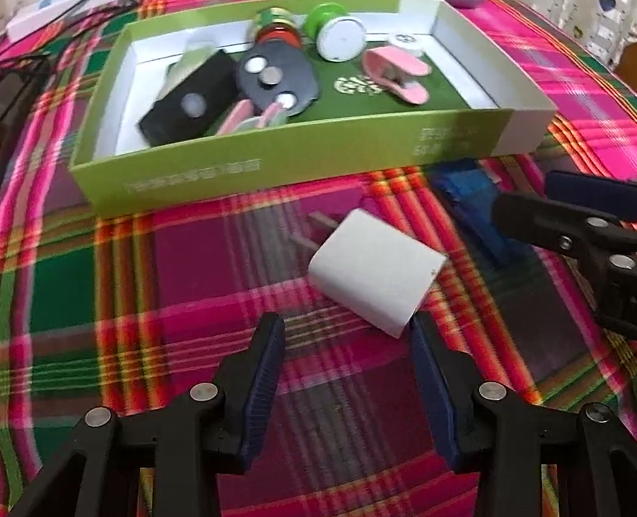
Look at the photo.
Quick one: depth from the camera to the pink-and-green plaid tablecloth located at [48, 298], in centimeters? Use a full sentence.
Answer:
The estimated depth of the pink-and-green plaid tablecloth located at [48, 298] from the camera is 12.9cm.
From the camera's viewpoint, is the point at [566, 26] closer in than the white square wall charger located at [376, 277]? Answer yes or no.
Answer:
No
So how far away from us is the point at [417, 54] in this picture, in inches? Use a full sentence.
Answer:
The point at [417, 54] is at a depth of 8.1in.
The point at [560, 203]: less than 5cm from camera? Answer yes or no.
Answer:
No
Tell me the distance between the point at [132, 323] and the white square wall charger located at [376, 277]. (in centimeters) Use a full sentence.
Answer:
Taking depth into account, the point at [132, 323] and the white square wall charger located at [376, 277] are 9.4cm apart.
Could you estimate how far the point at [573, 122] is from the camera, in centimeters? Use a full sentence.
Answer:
The distance between the lens and the point at [573, 122] is 20.6cm.
